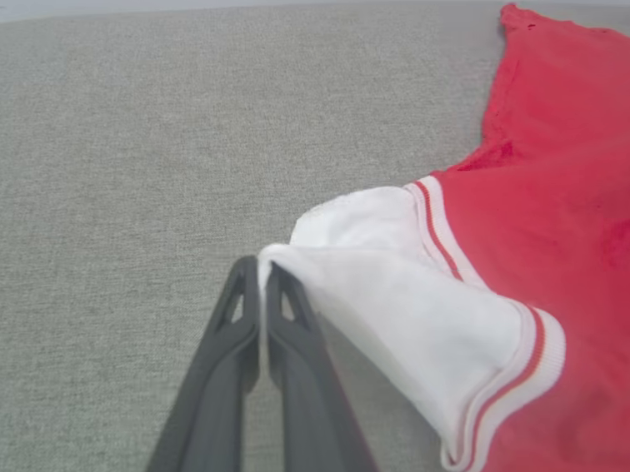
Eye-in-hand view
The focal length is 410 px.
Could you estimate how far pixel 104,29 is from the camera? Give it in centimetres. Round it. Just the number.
35
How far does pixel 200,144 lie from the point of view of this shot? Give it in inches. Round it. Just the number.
10
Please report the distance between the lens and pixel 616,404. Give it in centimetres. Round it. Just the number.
16
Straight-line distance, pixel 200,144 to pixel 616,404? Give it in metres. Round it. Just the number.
0.24
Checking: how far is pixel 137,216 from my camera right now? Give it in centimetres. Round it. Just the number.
21
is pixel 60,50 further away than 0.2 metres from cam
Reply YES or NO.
YES
